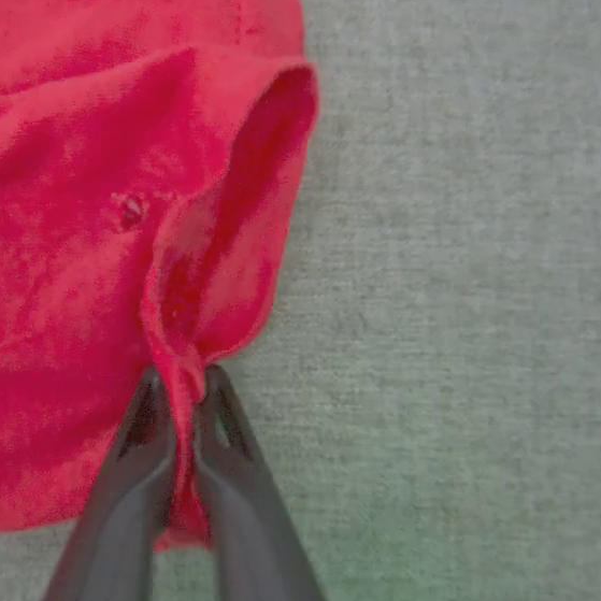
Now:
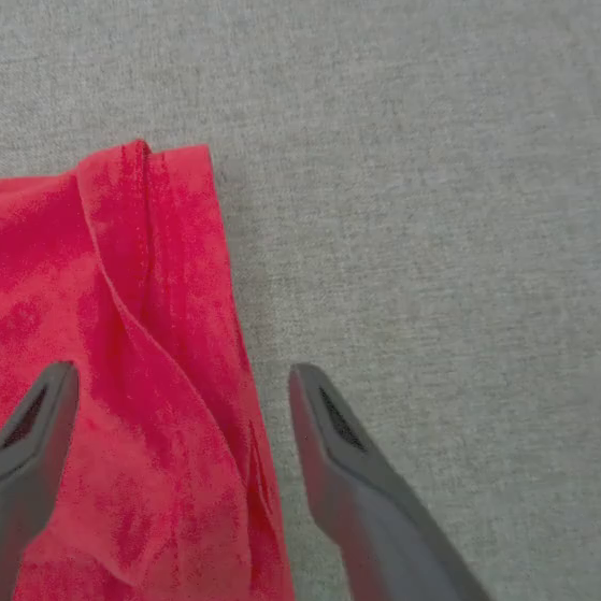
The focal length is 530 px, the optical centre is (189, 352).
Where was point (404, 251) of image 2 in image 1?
out of view
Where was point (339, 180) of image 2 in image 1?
[539, 354]
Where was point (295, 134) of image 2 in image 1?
[481, 266]
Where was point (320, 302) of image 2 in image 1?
[492, 549]
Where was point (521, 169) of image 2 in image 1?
out of view
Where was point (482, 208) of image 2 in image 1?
out of view
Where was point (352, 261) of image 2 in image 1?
[543, 491]
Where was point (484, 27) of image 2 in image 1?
out of view
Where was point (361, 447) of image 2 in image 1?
on the gripper
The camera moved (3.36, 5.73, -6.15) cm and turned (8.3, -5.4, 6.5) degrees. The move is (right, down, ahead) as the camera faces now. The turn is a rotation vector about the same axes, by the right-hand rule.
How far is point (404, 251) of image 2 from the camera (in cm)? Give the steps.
In image 1: out of view, so can't triangulate
Depth by eye ≈ 14.9 cm
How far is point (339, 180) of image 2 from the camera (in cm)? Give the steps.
In image 1: (539, 354)
Lens distortion: small
Corrected for the turn = (539, 354) rotated by (-8.3, 5.4, -6.5) degrees = (620, 388)
Parallax in x = 620 − 339 = 281 px
Pixels from centre = 620 − 189 = 431 px
Depth = (focal length × move right − pixels from centre × move ahead) ÷ parallax = (530 × 3.36 − 431 × (-6.15)) ÷ 281 = (1780.8 − (-2650.65)) ÷ 281 = 4431.45 ÷ 281 = 15.8 cm
